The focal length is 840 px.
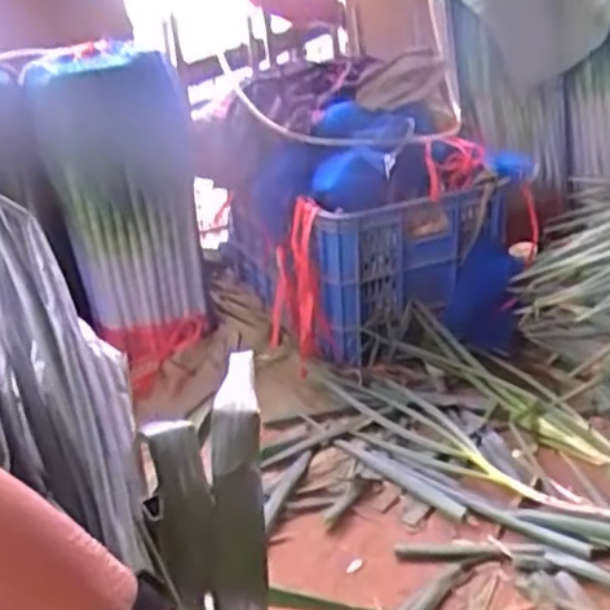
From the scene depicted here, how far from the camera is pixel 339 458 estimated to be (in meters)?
1.322

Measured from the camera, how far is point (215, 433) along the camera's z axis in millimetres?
609

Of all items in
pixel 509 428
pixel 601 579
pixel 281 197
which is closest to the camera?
pixel 601 579

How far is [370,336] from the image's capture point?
4.952ft

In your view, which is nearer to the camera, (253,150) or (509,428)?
(509,428)

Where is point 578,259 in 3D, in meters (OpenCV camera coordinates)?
(0.449, -0.075, 1.360)

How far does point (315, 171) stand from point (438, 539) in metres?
0.625

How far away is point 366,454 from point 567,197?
0.716 meters

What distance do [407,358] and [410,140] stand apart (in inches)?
15.12

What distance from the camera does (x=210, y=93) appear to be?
5.263 ft

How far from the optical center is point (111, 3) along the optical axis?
1455 millimetres

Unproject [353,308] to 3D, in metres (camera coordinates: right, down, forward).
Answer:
(0.086, 0.006, 1.475)

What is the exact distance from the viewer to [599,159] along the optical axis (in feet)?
5.214

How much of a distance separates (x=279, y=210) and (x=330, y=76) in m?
0.240

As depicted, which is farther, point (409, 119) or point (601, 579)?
point (409, 119)

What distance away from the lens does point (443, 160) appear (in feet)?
4.728

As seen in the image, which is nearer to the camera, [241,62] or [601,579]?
[601,579]

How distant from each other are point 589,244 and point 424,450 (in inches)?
17.80

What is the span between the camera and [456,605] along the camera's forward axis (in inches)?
41.51

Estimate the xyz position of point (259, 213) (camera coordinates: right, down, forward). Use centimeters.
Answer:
(-8.2, -16.3, 150.3)

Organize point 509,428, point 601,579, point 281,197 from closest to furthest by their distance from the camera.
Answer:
point 601,579 → point 509,428 → point 281,197

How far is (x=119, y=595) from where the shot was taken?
0.377 metres

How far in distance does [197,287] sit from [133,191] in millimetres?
273
